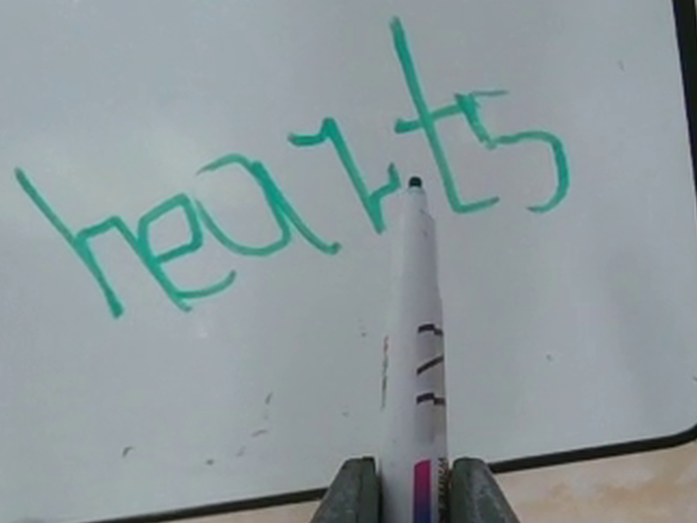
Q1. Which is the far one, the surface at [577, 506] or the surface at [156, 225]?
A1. the surface at [577, 506]

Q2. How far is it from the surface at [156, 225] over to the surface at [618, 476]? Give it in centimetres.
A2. 19.1 centimetres

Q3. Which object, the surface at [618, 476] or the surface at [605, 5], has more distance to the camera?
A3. the surface at [618, 476]

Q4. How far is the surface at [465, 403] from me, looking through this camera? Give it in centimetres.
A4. 31.4 centimetres

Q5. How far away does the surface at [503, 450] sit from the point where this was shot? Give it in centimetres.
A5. 32.2 centimetres

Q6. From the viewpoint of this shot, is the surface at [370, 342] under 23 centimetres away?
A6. nope

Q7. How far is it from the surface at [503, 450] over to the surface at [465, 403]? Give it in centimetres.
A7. 2.5 centimetres

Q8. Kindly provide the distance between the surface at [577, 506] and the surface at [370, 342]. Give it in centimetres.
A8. 11.1 centimetres

